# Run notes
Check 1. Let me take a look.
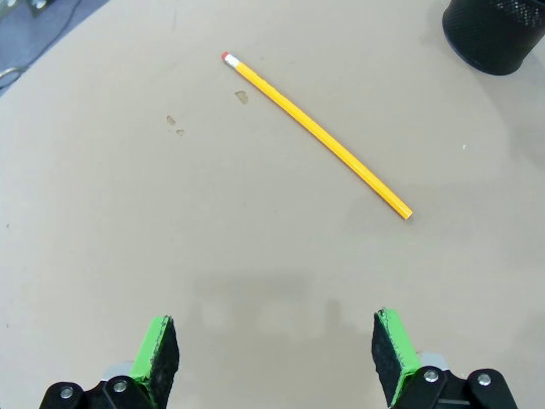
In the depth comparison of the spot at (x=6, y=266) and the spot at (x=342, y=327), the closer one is the spot at (x=342, y=327).
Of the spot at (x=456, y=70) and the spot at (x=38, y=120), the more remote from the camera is the spot at (x=38, y=120).
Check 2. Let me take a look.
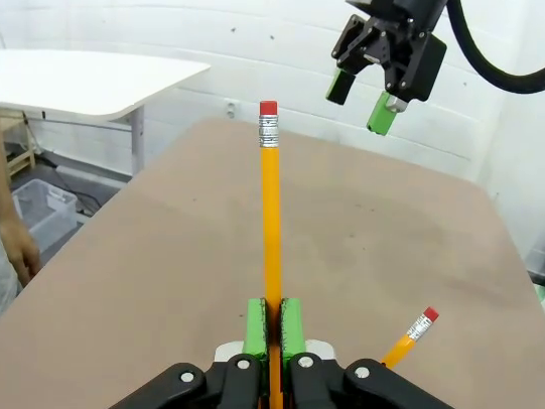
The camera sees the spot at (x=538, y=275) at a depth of 176 centimetres.
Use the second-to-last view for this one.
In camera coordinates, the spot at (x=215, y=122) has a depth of 27 centimetres.
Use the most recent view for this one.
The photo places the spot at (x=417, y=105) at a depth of 143 centimetres.
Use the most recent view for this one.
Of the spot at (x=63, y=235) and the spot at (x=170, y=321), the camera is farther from the spot at (x=63, y=235).
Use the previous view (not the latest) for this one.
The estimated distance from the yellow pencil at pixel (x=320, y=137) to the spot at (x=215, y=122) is 8 centimetres.
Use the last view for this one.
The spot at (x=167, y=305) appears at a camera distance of 31 centimetres.
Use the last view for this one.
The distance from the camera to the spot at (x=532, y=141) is 132 centimetres.
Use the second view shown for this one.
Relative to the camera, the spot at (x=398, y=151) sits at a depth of 156 centimetres.
